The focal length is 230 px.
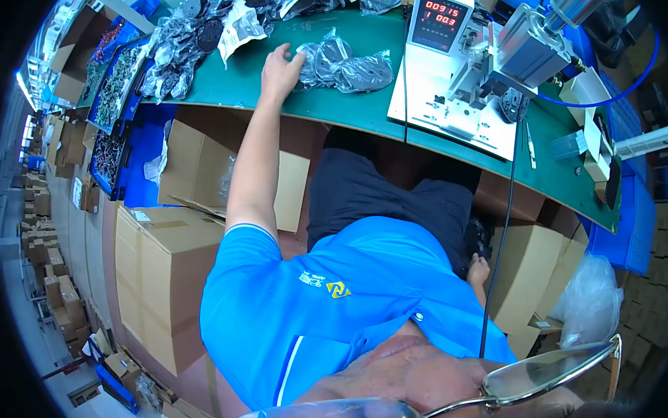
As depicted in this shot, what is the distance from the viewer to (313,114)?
47.4 centimetres

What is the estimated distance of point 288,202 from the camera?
840mm

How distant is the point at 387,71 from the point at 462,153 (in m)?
0.246

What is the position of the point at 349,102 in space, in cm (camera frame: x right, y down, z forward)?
(3.2, -22.9, 45.7)

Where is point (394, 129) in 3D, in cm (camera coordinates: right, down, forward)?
(12.4, -16.7, 44.8)

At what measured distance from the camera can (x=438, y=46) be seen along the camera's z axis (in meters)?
0.376

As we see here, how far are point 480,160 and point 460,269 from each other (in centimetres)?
32.3

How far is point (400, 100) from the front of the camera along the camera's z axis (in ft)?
1.359

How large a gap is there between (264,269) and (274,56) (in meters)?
0.410

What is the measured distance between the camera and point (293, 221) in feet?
2.838

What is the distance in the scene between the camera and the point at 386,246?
1.248ft

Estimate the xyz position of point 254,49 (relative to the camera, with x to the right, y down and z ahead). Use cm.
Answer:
(-22.9, -44.0, 49.9)

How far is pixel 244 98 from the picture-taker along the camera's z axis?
508 mm

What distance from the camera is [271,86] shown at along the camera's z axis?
38.8 cm

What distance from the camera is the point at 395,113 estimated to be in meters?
0.421
